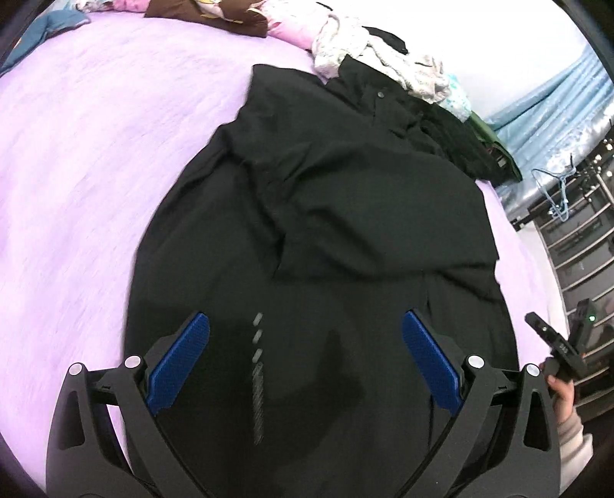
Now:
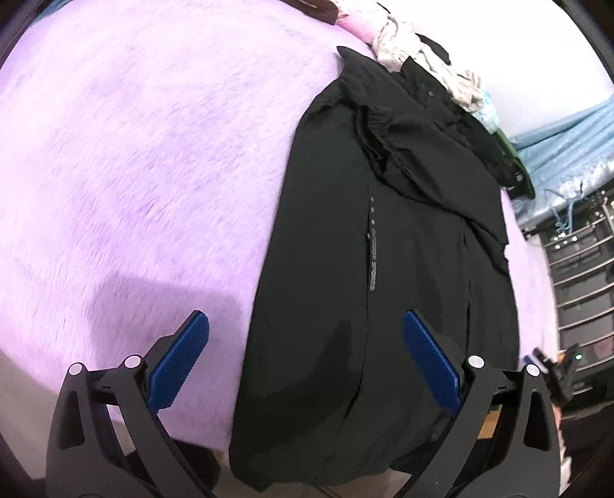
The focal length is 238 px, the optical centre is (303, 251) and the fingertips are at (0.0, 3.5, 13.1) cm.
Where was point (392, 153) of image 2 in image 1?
[295, 225]
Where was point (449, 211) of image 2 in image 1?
[403, 276]
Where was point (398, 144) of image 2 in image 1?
[310, 203]
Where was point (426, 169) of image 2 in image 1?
[354, 232]
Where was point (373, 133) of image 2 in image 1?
[264, 203]
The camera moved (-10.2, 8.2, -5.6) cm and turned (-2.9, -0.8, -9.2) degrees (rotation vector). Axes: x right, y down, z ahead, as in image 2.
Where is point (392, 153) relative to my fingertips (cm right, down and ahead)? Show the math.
In image 1: (295, 225)
Lens distortion: too large to triangulate
Depth ≈ 24.2 cm
Right of the camera ≈ 10.2 cm
Down from the camera ≈ -11.3 cm
From the fingertips = (right, down, depth) - fingertips = (10.2, -11.3, 24.2) - (0.0, 3.5, 13.1) = (10.2, -14.8, 11.1) cm
If I closed now, would that point be between the fingertips? no
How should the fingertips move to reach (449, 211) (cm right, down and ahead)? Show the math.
In image 1: (403, 276)
Lens distortion: too large to triangulate
Depth ≈ 27.6 cm
Right of the camera ≈ 19.9 cm
Down from the camera ≈ -5.5 cm
From the fingertips = (right, down, depth) - fingertips = (19.9, -5.5, 27.6) - (0.0, 3.5, 13.1) = (19.9, -9.0, 14.5) cm
If I closed now, would that point be between the fingertips? no
